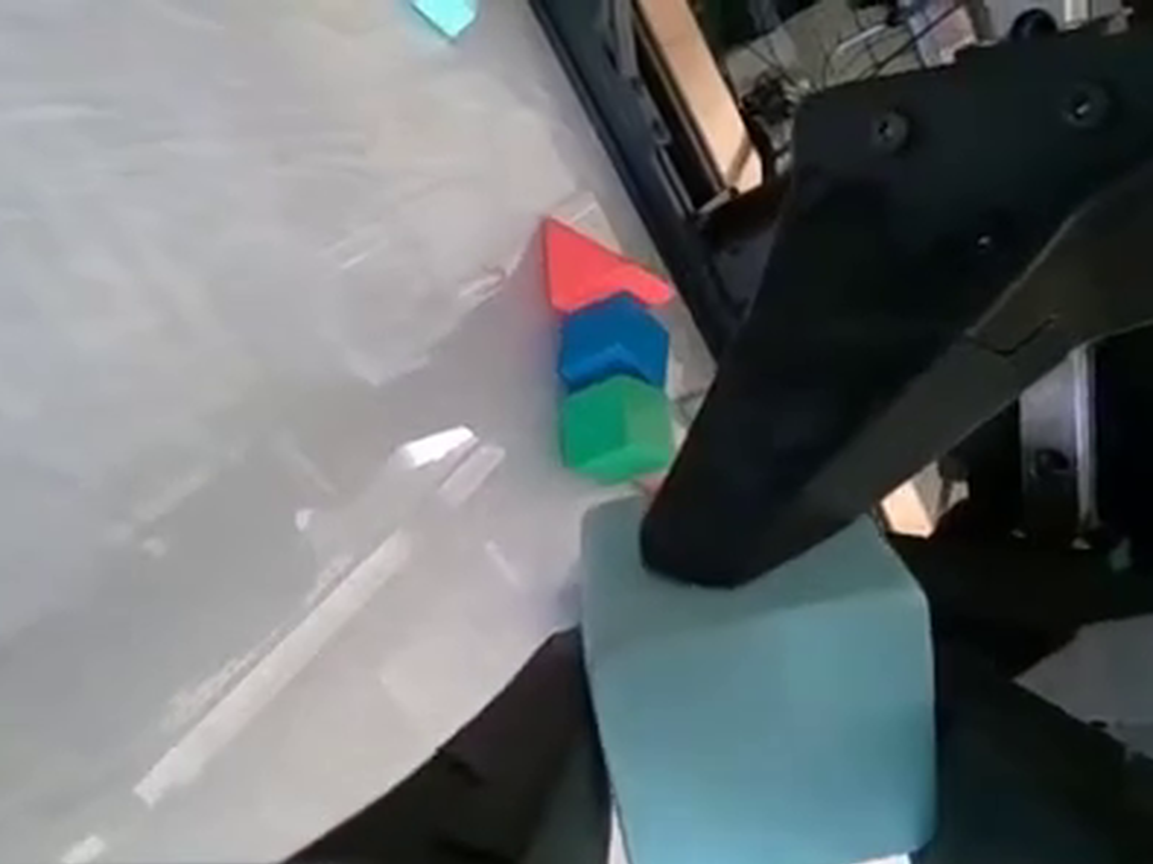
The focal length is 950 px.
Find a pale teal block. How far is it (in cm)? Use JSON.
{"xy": [757, 681], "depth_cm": 8.3}
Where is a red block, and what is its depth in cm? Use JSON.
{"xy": [591, 272], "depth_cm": 36.2}
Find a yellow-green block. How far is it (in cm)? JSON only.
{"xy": [617, 413], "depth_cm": 33.3}
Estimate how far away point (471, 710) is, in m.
0.282
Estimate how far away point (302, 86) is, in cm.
28.9
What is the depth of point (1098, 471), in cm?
14.6
